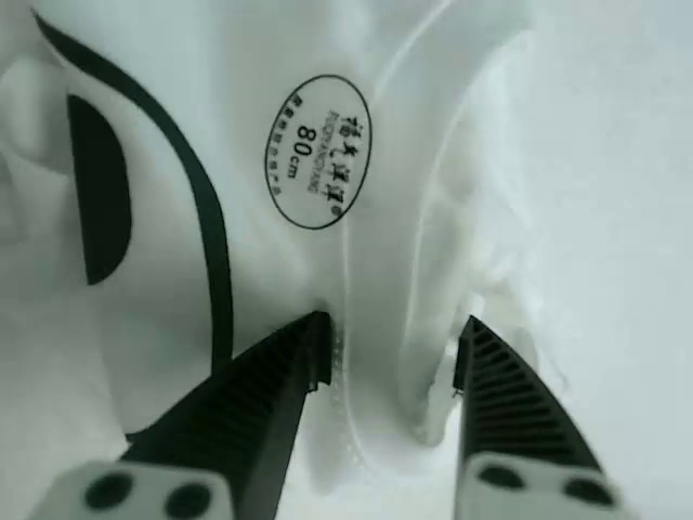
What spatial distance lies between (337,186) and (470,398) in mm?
68

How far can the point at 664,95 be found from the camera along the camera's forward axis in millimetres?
149

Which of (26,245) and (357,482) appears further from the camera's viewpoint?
(357,482)

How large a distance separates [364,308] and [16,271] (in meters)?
0.10

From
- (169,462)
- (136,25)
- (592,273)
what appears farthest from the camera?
(592,273)

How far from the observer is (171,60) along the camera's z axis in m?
0.13

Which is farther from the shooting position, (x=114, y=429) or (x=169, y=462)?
(x=114, y=429)

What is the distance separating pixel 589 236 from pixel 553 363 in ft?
0.14

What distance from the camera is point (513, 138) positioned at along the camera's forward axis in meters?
0.14

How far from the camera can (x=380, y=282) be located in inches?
5.78

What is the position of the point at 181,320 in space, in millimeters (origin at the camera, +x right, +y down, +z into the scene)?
(-51, 17, 143)

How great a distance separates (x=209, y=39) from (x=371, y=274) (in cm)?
7.8

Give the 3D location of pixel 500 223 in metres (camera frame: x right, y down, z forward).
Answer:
(0.044, -0.011, 0.150)

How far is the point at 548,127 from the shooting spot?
0.15m

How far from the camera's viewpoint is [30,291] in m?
0.13

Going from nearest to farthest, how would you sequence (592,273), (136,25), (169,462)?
(169,462) < (136,25) < (592,273)

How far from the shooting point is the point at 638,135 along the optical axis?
5.92 inches

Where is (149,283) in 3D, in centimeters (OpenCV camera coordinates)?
(-5.9, 0.7, 14.0)

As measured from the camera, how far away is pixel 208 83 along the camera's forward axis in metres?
0.13

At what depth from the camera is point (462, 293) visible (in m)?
0.15

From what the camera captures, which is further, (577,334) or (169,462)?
(577,334)

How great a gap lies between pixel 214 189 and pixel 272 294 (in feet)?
0.11

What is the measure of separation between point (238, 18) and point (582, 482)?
0.13 m
